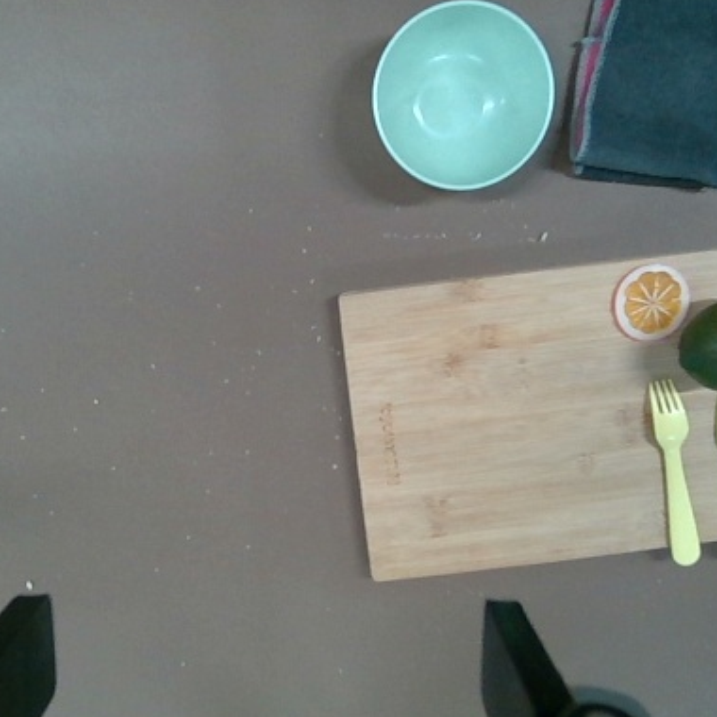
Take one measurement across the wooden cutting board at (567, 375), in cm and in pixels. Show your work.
Physical size ≈ 23.3 cm
Edge pixels: (555, 270), (589, 555)
Size in pixels = √((589 - 555)² + (555 - 270)²) = 287 px
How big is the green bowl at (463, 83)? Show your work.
Physical size ≈ 11.9 cm
Edge pixels: (397, 161), (529, 29)
Size in pixels = √((529 - 397)² + (161 - 29)²) = 187 px
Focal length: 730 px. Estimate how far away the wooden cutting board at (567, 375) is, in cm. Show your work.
Distance = focal length × physical size / size in pixels = 730 × 23.3 / 287 = 59.3 cm
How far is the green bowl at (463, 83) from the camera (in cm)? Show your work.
Distance = focal length × physical size / size in pixels = 730 × 11.9 / 187 = 46.5 cm
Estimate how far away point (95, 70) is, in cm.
52.5
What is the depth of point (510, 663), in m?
0.124
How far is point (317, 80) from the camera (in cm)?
52.7
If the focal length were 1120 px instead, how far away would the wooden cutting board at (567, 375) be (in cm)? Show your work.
Distance = focal length × physical size / size in pixels = 1120 × 23.3 / 287 = 90.9 cm
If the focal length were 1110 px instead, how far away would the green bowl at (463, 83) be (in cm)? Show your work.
Distance = focal length × physical size / size in pixels = 1110 × 11.9 / 187 = 70.6 cm
